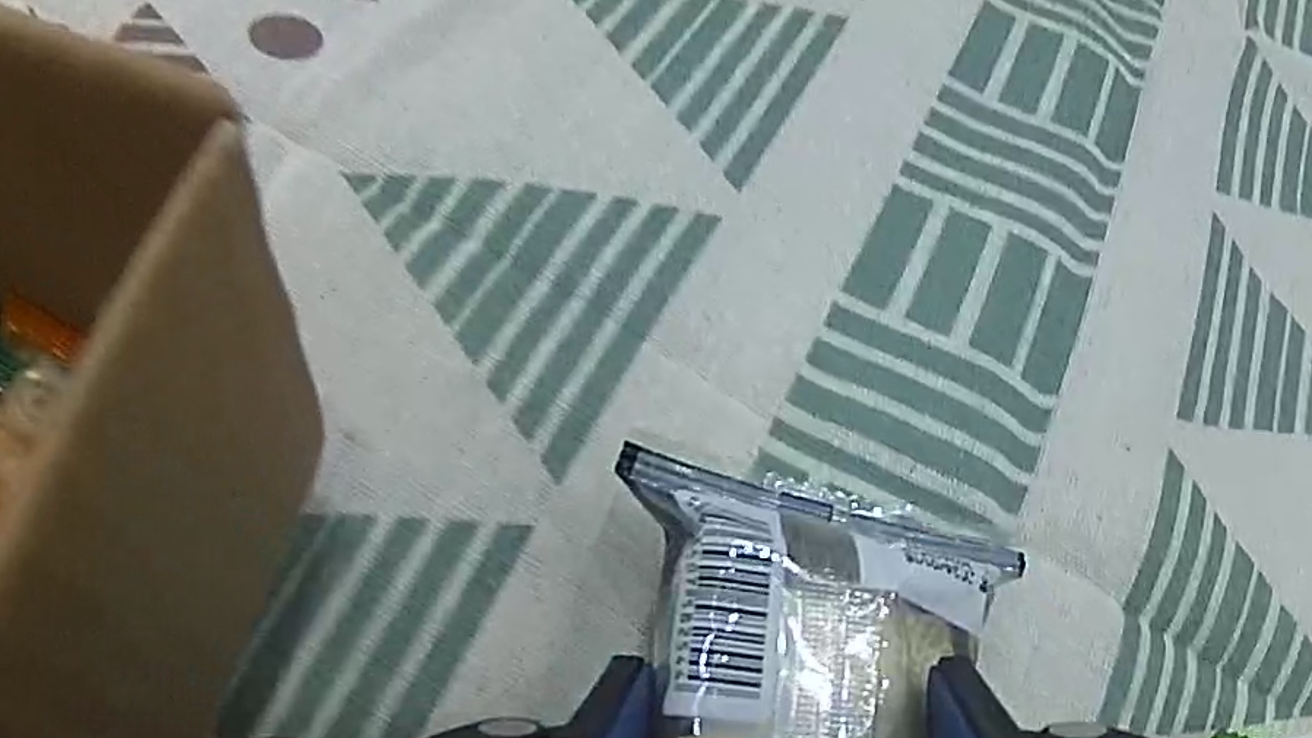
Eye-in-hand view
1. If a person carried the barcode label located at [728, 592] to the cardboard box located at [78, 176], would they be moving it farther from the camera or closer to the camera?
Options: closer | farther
closer
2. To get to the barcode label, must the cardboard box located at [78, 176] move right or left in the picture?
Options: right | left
right
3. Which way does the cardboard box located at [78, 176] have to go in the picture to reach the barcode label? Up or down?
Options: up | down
down
